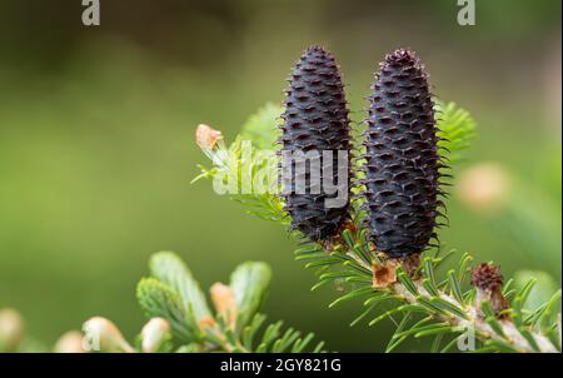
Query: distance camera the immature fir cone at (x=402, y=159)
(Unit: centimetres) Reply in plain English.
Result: Along the camera's viewing axis, the immature fir cone at (x=402, y=159) is 33.2 cm out.
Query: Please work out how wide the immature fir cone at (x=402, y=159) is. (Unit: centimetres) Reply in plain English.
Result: In reality, the immature fir cone at (x=402, y=159) is 2.3 cm wide.
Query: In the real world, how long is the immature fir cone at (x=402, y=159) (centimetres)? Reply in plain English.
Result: Physically, the immature fir cone at (x=402, y=159) is about 6.4 cm in length.
